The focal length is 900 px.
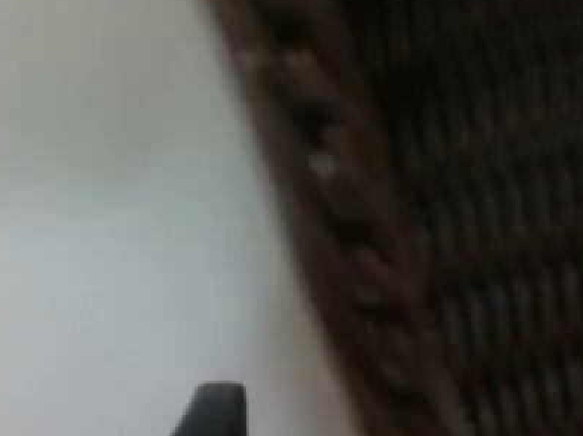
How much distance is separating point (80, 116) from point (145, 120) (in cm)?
1.2

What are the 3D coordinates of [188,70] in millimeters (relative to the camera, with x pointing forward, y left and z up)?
(169, 19, 28)

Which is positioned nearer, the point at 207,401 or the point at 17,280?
the point at 207,401

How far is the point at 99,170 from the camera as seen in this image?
170 mm

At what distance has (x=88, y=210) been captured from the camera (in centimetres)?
17.1

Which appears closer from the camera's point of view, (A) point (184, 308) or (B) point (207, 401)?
(B) point (207, 401)

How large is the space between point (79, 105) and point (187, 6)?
27 millimetres

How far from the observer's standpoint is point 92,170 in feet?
0.555

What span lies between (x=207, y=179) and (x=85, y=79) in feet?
0.100

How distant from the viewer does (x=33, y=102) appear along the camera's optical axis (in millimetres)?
162

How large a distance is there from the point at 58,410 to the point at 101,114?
6.0 cm

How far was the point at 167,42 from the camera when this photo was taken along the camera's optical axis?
0.167 meters

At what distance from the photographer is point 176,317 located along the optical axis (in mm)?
184

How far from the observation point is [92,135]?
0.167m

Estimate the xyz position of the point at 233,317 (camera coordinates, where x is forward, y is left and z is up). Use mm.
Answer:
(188, 12, -21)

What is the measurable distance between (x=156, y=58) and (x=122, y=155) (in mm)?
19

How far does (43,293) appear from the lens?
17.3 centimetres

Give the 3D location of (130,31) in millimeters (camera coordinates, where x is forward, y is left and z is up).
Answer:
(164, 29, 34)

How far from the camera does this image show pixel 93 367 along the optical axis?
0.181m

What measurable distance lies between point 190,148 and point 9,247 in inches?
1.50
